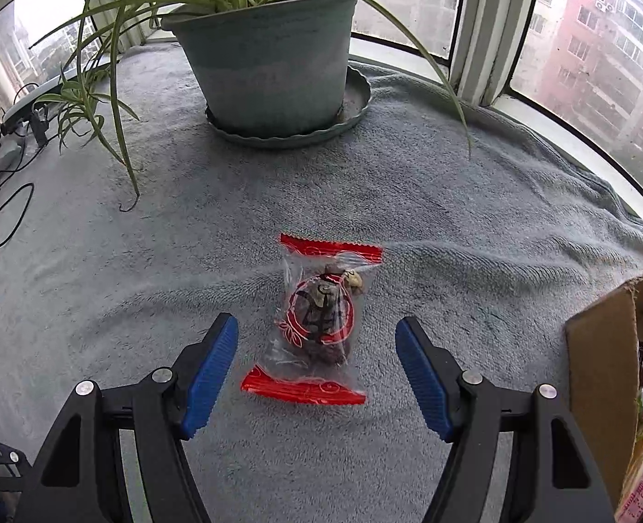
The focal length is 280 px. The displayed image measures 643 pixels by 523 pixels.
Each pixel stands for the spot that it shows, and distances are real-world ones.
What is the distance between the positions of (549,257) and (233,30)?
0.814 ft

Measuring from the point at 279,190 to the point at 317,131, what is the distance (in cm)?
5.1

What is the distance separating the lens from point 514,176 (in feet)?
0.614

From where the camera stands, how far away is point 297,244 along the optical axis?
0.483 feet

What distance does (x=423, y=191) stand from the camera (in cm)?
18.2

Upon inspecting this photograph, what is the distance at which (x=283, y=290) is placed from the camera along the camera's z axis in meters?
0.152

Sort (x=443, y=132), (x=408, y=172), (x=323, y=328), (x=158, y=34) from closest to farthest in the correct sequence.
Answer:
(x=323, y=328)
(x=408, y=172)
(x=443, y=132)
(x=158, y=34)

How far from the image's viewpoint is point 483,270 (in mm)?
147

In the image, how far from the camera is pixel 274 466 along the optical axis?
0.372ft

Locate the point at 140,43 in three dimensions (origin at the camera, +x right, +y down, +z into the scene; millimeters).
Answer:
(-409, -488, 400)

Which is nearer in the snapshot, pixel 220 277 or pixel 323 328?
pixel 323 328

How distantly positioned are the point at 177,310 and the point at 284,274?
0.224ft

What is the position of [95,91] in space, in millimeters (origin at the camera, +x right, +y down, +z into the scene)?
(-401, -295, 312)

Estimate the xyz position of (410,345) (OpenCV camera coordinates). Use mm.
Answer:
(32, 30, 96)

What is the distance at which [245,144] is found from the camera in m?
0.198

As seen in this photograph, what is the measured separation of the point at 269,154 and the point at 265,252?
8.4 cm

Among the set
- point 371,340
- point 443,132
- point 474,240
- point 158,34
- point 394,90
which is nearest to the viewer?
point 371,340

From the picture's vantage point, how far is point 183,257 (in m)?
0.166

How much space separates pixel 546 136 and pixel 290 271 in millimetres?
279

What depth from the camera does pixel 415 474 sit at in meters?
0.108

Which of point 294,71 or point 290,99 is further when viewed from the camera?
point 290,99

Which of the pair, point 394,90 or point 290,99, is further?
point 394,90

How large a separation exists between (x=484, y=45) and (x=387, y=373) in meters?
0.257
